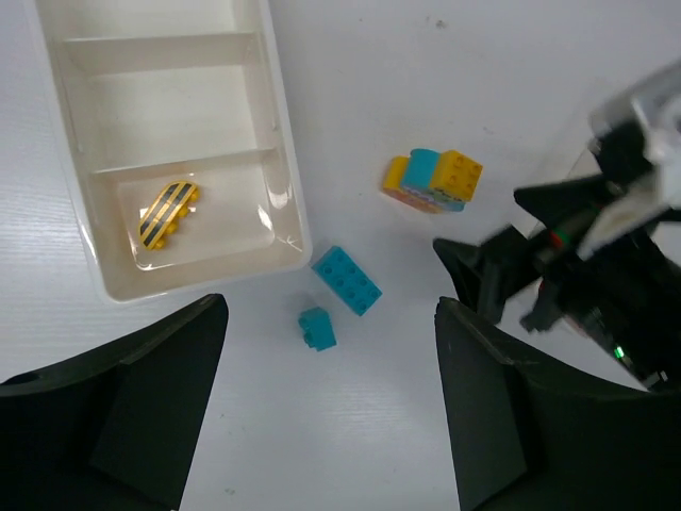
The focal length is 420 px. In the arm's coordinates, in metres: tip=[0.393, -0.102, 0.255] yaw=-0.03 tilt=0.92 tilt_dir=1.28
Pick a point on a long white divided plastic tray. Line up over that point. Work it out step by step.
Long white divided plastic tray: at (166, 87)
Going straight down, the gripper lands at: (264, 281)
Offset right in the picture ≈ -0.071 m
Offset up in the picture ≈ 0.157 m
Picture right, in the arm's axes = (cos(yaw), sin(yaw)) = (cos(-0.03), sin(-0.03)) = (1.000, -0.030)
Picture up, in the arm's axes = (-sin(yaw), cos(yaw)) = (0.030, 1.000)
Move = offset right × picture right + offset up × picture up = -0.071 × (1.000, -0.030) + 0.157 × (0.030, 1.000) = (-0.066, 0.159) m
Goal = tip + move = (0.393, -0.102) + (-0.066, 0.159) = (0.327, 0.057) m
Length of the move = √((-0.066)² + 0.159²) = 0.172 m
Lined up before the move (within 0.02 m)? 0.172 ≥ 0.02, so no
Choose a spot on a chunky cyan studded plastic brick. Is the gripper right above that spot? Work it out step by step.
Chunky cyan studded plastic brick: at (336, 268)
Going straight down, the gripper lands at: (264, 281)
Offset right in the picture ≈ 0.077 m
Offset up in the picture ≈ 0.005 m
Picture right, in the arm's axes = (cos(yaw), sin(yaw)) = (cos(-0.03), sin(-0.03)) = (1.000, -0.030)
Picture up, in the arm's axes = (-sin(yaw), cos(yaw)) = (0.030, 1.000)
Move = offset right × picture right + offset up × picture up = 0.077 × (1.000, -0.030) + 0.005 × (0.030, 1.000) = (0.077, 0.003) m
Goal = tip + move = (0.393, -0.102) + (0.077, 0.003) = (0.470, -0.099) m
Length of the move = √(0.077² + 0.003²) = 0.077 m
Lined up (within 0.02 m)? 0.077 ≥ 0.02, so no
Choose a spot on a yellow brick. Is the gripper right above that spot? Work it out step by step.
Yellow brick: at (458, 172)
Going straight down, the gripper lands at: (264, 281)
Offset right in the picture ≈ 0.151 m
Offset up in the picture ≈ 0.084 m
Picture right, in the arm's axes = (cos(yaw), sin(yaw)) = (cos(-0.03), sin(-0.03)) = (1.000, -0.030)
Picture up, in the arm's axes = (-sin(yaw), cos(yaw)) = (0.030, 1.000)
Move = offset right × picture right + offset up × picture up = 0.151 × (1.000, -0.030) + 0.084 × (0.030, 1.000) = (0.154, 0.079) m
Goal = tip + move = (0.393, -0.102) + (0.154, 0.079) = (0.547, -0.023) m
Length of the move = √(0.154² + 0.079²) = 0.173 m
Lined up (within 0.02 m)? 0.173 ≥ 0.02, so no
